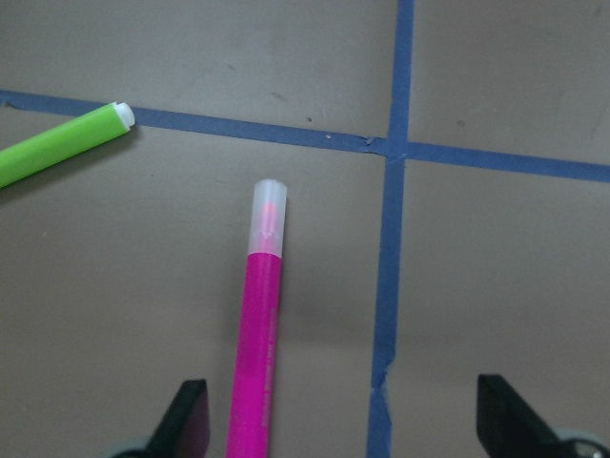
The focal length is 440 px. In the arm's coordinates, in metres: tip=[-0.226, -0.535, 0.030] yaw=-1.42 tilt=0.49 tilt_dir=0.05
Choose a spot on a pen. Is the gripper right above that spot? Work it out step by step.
Pen: at (253, 382)
Going straight down, the gripper lands at: (331, 391)
Offset right in the image ≈ -0.033 m
Offset up in the image ≈ 0.004 m
Image right, in the arm's axes = (cos(yaw), sin(yaw)) = (cos(-1.42), sin(-1.42)) = (0.150, -0.989)
Image up, in the arm's axes = (-sin(yaw), cos(yaw)) = (0.989, 0.150)
Move = offset right × image right + offset up × image up = -0.033 × (0.150, -0.989) + 0.004 × (0.989, 0.150) = (-0.001, 0.033) m
New position = tip + move = (-0.226, -0.535) + (-0.001, 0.033) = (-0.227, -0.502) m
Length of the move = √((-0.001)² + 0.033²) = 0.033 m
Lined up (within 0.02 m)? 0.033 ≥ 0.02, so no
